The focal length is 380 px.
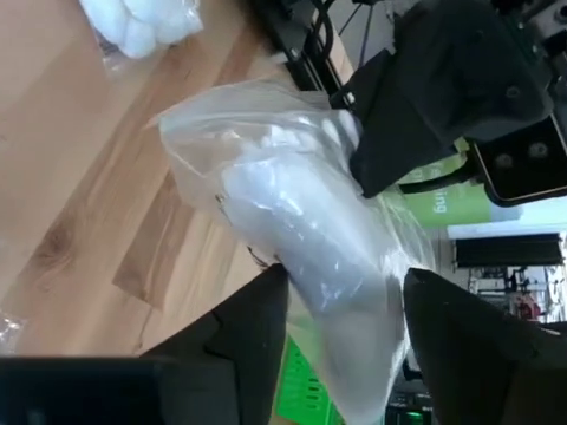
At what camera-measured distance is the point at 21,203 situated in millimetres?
186

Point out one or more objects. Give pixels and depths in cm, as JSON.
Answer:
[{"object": "white packet", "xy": [310, 254], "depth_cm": 10.7}]

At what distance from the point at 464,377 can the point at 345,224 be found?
0.052 meters

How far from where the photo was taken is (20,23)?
0.633 ft

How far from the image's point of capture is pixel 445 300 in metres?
0.079

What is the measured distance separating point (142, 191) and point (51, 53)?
86mm

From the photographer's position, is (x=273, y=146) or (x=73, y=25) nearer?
(x=273, y=146)

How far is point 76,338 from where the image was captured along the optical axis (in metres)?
0.201

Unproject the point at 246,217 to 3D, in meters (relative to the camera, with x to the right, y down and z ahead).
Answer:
(-0.010, 0.001, 0.108)

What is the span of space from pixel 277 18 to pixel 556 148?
0.283m

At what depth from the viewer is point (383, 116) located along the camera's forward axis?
0.439ft

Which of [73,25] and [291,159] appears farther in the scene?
[73,25]

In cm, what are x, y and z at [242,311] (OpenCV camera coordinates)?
(-0.8, 1.9, 7.6)

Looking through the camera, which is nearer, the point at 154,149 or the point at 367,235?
the point at 367,235

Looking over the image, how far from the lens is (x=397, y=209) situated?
0.475ft

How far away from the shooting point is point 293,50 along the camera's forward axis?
1.245ft

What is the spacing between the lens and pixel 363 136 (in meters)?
0.136

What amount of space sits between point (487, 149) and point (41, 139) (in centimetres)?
22.8
